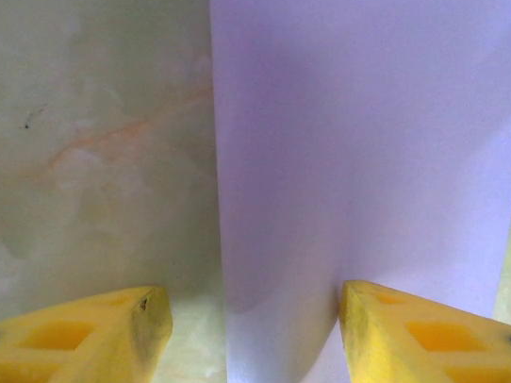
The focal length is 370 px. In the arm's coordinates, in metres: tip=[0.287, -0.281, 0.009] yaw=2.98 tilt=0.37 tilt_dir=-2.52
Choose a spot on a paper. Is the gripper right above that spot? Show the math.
Paper: pixel (379, 58)
Spot straight below the gripper: (248, 275)
Offset right in the picture ~ 0.030 m
Offset up in the picture ~ 0.053 m
Picture right, in the arm's axes = (cos(yaw), sin(yaw)) = (cos(2.98), sin(2.98)) = (-0.987, 0.161)
Picture up, in the arm's axes = (-sin(yaw), cos(yaw)) = (-0.161, -0.987)
Move = offset right * picture right + offset up * picture up = 0.030 * (-0.987, 0.161) + 0.053 * (-0.161, -0.987) = (-0.038, -0.047) m
Target = tip + move = (0.287, -0.281) + (-0.038, -0.047) = (0.249, -0.328) m
Distance to move = sqrt((-0.038)**2 + (-0.047)**2) = 0.060 m
Lined up (within 0.02 m)? 0.060 >= 0.02, so no
